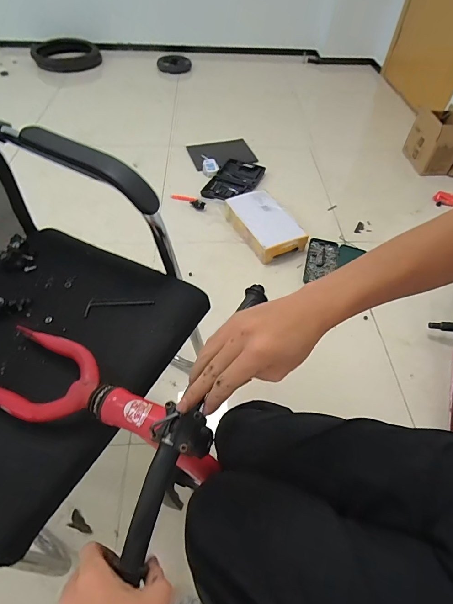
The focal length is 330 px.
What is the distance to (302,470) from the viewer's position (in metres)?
0.411

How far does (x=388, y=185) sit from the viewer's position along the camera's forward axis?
65.80 inches

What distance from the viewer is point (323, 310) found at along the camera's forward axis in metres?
0.314

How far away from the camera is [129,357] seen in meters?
0.559

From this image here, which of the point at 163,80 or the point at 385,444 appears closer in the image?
the point at 385,444

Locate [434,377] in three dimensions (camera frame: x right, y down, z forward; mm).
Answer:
(746, 271, 1174)

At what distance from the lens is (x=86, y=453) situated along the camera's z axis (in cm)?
47.7

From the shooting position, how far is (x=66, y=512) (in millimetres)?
788

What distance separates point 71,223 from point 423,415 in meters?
1.512

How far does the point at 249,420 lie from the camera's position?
1.546ft

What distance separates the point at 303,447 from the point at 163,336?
299 millimetres

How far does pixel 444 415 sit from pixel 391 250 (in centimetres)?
109.1

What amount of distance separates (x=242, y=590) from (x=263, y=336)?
281 millimetres

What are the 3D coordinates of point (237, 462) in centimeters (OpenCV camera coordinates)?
(1.5, 21.1, 43.2)

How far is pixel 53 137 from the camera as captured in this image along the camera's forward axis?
0.569m

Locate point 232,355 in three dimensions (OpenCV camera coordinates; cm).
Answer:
(0.5, 4.8, 29.4)

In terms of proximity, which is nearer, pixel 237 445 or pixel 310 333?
pixel 310 333

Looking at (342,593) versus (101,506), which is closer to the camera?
(342,593)

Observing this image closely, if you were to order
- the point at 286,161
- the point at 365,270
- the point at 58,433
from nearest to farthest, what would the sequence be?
the point at 365,270 → the point at 58,433 → the point at 286,161

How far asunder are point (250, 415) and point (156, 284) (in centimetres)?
30.9

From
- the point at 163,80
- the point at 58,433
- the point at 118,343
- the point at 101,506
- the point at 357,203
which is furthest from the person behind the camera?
the point at 163,80

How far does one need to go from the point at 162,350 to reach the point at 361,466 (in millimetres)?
351

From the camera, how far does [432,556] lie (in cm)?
33.7
